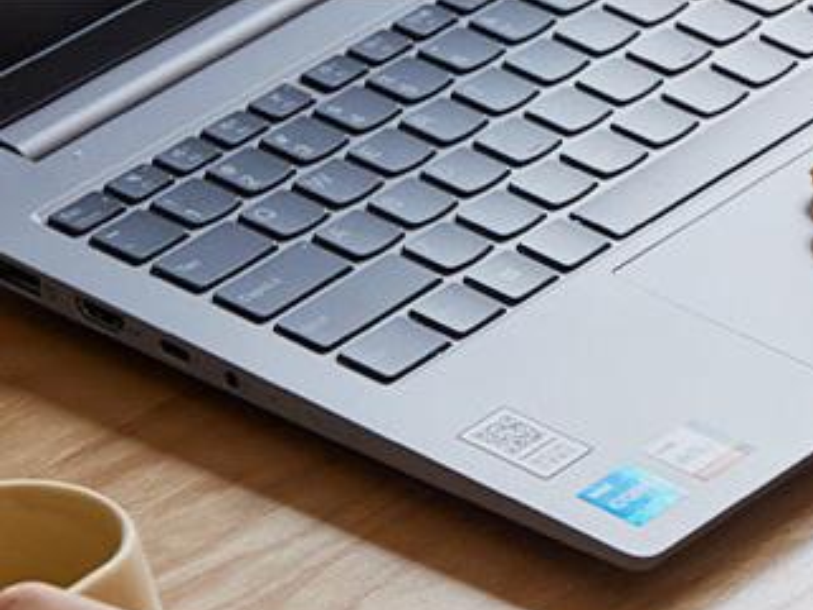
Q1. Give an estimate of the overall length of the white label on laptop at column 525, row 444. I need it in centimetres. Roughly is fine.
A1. 3 centimetres

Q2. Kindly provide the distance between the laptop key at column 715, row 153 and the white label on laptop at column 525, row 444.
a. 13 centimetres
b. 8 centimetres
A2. a

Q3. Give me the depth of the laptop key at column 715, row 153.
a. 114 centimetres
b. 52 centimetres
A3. a

